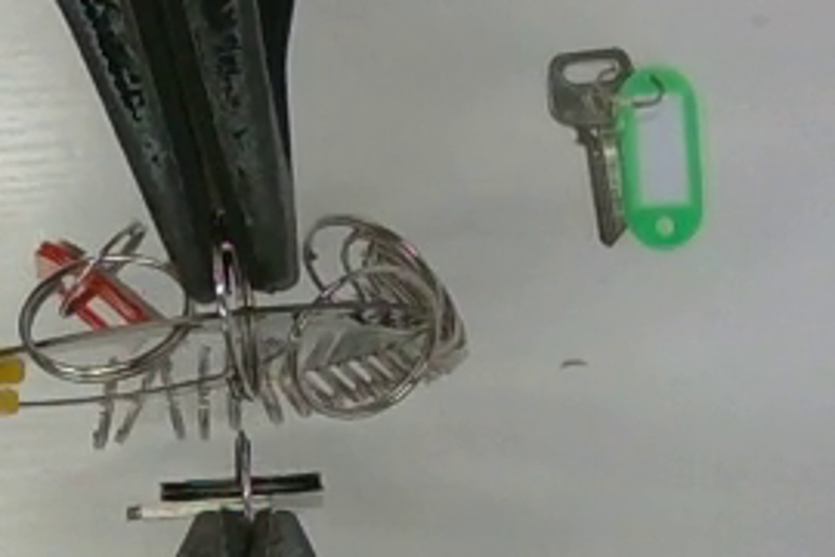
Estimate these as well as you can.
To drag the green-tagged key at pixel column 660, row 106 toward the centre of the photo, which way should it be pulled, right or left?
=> left
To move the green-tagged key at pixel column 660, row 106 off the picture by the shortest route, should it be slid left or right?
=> right
